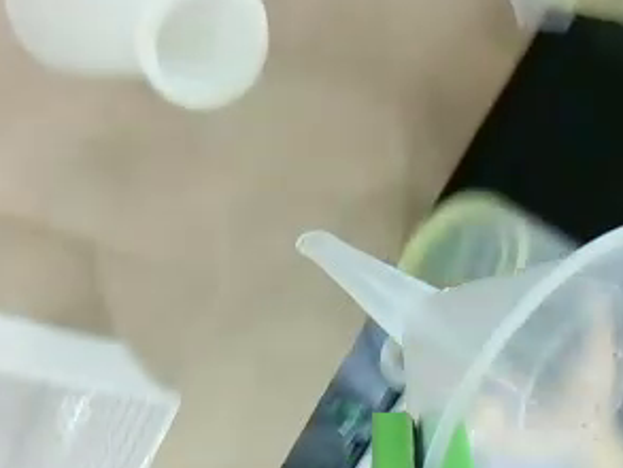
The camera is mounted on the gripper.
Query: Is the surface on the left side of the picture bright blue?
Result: No, the surface is tan.
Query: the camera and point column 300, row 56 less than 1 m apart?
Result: Yes.
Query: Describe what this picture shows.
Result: A translucent plastic funnel is at the lower right above a tan surface, with a white bottle-like object at the top left, a clear and white plastic item at the lower left, and a dark area on the right.
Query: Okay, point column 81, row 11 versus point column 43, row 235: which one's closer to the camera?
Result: point column 81, row 11
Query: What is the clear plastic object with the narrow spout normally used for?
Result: Pouring liquids into narrow openings
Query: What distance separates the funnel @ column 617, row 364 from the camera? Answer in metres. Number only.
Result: 0.172
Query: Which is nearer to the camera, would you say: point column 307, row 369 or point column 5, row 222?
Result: point column 5, row 222
